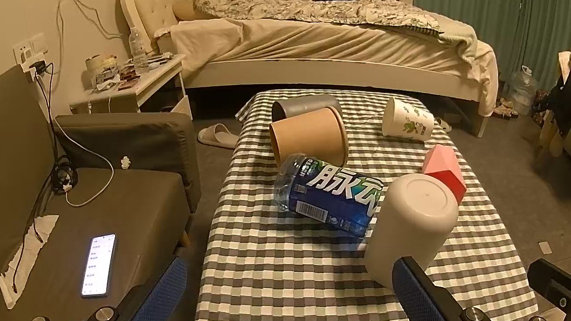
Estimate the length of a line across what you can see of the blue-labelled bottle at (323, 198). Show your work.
Actual span ≈ 6.0 cm
Edges: (316, 220), (336, 166)
Apparent span = √((336 − 316)² + (220 − 166)²) = 58 px
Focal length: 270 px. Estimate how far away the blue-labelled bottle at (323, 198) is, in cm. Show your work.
Depth = focal length × actual span / apparent span = 270 × 6.0 / 58 = 27.9 cm
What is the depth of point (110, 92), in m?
0.816
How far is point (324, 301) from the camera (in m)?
0.237
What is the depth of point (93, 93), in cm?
84.5
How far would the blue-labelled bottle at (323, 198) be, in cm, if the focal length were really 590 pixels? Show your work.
Depth = focal length × actual span / apparent span = 590 × 6.0 / 58 = 61.0 cm
